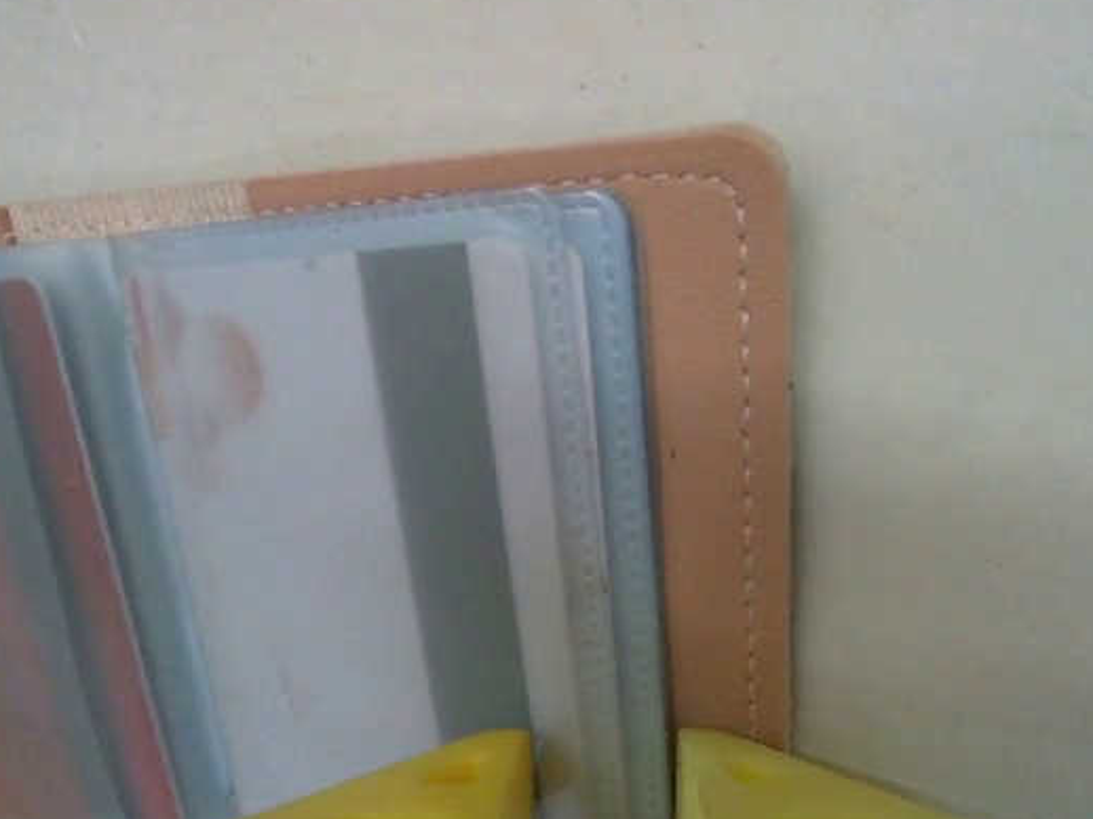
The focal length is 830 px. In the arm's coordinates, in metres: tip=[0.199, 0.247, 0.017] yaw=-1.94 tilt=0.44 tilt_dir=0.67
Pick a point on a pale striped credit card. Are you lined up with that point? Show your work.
Pale striped credit card: pixel (323, 518)
Going straight down, the gripper lands at: (604, 771)
Error right in the image ≈ -0.032 m
Error up in the image ≈ 0.028 m
Image right, in the arm's axes = (cos(yaw), sin(yaw)) = (cos(-1.94), sin(-1.94)) = (-0.361, -0.933)
Image up, in the arm's axes = (-sin(yaw), cos(yaw)) = (0.933, -0.361)
Move = error right × image right + error up × image up = -0.032 × (-0.361, -0.933) + 0.028 × (0.933, -0.361) = (0.038, 0.020) m
Target = tip + move = (0.199, 0.247) + (0.038, 0.020) = (0.237, 0.267) m
Distance to move = √(0.038² + 0.020²) = 0.043 m
Lined up (within 0.02 m)? 0.043 ≥ 0.02, so no
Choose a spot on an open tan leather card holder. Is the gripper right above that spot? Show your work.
Open tan leather card holder: pixel (714, 433)
Going straight down, the gripper lands at: (604, 771)
Error right in the image ≈ 0.011 m
Error up in the image ≈ 0.041 m
Image right, in the arm's axes = (cos(yaw), sin(yaw)) = (cos(-1.94), sin(-1.94)) = (-0.361, -0.933)
Image up, in the arm's axes = (-sin(yaw), cos(yaw)) = (0.933, -0.361)
Move = error right × image right + error up × image up = 0.011 × (-0.361, -0.933) + 0.041 × (0.933, -0.361) = (0.034, -0.025) m
Target = tip + move = (0.199, 0.247) + (0.034, -0.025) = (0.233, 0.222) m
Distance to move = √(0.034² + (-0.025)²) = 0.042 m
Lined up (within 0.02 m)? 0.042 ≥ 0.02, so no
